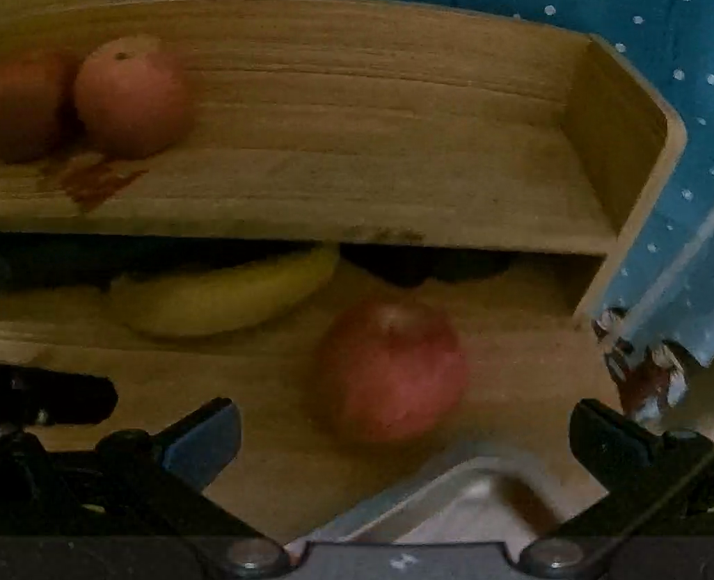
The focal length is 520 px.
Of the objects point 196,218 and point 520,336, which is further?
point 520,336

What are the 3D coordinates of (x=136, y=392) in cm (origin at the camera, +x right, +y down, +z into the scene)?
(-11.1, 5.1, 23.7)

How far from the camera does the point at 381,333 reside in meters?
0.21

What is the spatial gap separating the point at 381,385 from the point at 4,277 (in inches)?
9.24

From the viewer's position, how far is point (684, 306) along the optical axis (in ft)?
1.24

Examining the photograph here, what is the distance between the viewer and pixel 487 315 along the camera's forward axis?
11.24 inches

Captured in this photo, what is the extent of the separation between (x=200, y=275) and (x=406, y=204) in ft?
0.36

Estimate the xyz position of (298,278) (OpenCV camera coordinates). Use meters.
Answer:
(-0.030, -0.006, 0.263)

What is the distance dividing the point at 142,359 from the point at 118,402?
2.7cm

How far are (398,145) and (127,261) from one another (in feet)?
0.53

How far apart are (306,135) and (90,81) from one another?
0.12 meters

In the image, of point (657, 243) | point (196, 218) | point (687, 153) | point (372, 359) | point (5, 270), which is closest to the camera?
point (372, 359)

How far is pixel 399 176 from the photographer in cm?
25.5

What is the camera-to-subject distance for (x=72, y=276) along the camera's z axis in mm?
268

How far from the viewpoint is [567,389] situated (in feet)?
0.84

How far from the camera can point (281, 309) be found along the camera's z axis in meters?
0.26

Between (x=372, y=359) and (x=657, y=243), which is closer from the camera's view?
(x=372, y=359)

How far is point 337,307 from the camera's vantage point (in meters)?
0.28

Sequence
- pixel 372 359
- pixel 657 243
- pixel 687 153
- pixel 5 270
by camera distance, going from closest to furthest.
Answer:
1. pixel 372 359
2. pixel 5 270
3. pixel 687 153
4. pixel 657 243

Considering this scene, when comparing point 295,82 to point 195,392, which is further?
point 295,82

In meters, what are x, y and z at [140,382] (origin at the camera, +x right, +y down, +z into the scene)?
(-0.109, 0.046, 0.240)

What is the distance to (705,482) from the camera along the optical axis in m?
0.07

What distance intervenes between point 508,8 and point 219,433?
0.28 meters
